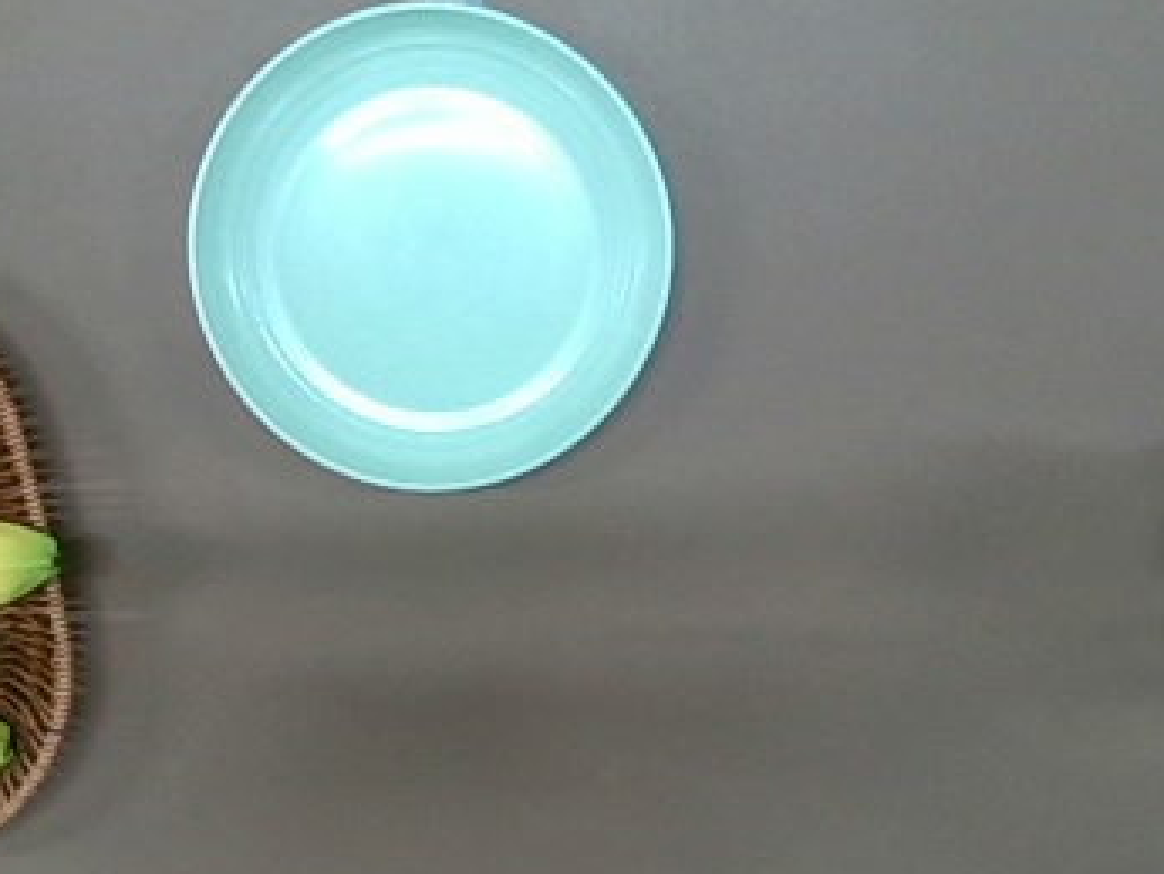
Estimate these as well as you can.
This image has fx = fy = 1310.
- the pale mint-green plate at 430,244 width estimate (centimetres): 19.9
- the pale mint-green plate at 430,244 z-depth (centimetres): 54.9
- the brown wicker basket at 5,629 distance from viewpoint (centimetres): 58.2
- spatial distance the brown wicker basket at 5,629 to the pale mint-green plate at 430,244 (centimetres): 25.5
